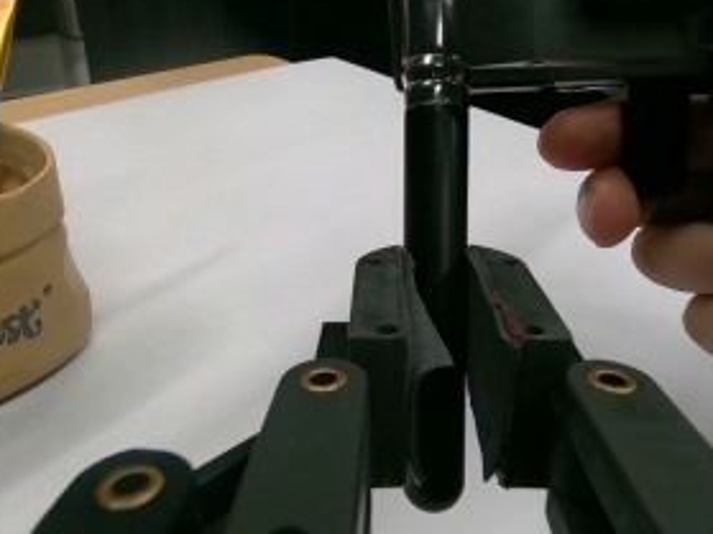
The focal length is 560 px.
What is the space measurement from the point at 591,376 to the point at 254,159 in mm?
337

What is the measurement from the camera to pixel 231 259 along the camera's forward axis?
0.282m

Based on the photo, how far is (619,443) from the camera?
5.5 centimetres

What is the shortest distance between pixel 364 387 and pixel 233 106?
42.5cm

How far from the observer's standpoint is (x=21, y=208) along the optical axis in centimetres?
17.2

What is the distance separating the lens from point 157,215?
1.006 ft

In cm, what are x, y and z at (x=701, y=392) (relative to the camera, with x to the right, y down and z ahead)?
(15.2, 5.5, 23.7)

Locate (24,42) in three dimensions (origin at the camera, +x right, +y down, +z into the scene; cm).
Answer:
(-89.7, -60.9, 153.6)

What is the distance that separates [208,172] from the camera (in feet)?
1.167

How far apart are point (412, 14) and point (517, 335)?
53mm

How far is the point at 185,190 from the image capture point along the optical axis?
332 millimetres

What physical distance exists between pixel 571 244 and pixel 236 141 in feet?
0.775

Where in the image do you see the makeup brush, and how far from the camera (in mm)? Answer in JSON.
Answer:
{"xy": [433, 180], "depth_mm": 87}

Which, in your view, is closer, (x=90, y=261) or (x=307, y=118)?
(x=90, y=261)

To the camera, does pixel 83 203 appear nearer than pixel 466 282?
No

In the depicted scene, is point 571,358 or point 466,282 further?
point 466,282

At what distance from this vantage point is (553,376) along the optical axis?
70 millimetres

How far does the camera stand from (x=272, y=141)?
403 millimetres
